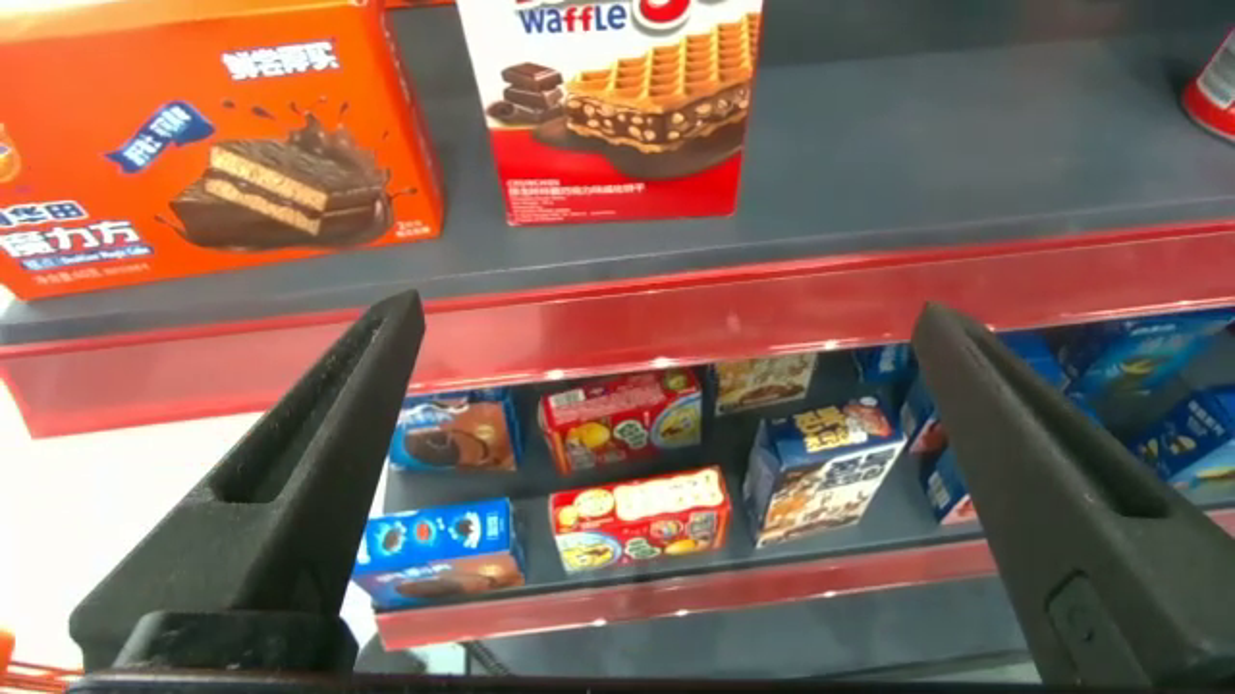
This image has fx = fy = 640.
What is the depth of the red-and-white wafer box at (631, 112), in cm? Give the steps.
Physical size ≈ 9.3 cm
Opposite edges: (487, 112), (747, 112)
Size in pixels = 747 - 487 = 260 px
Depth = focal length × physical size / size in pixels = 640 × 9.3 / 260 = 22.9 cm
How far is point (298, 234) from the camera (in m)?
0.251
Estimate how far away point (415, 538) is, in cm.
51.2
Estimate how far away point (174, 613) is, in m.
0.063
